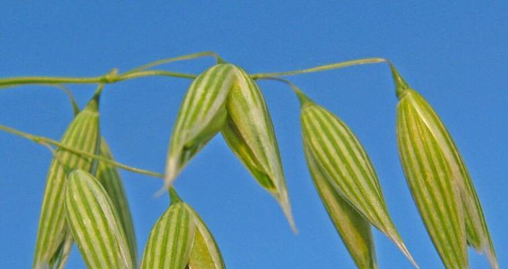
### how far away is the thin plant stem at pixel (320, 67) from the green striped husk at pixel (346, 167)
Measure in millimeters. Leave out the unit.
13

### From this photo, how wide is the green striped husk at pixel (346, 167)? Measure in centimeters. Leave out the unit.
0.5

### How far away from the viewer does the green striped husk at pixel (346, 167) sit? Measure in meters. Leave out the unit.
0.135

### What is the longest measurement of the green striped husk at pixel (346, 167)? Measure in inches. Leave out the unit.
0.9

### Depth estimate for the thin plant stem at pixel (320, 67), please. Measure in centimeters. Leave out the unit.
13.9

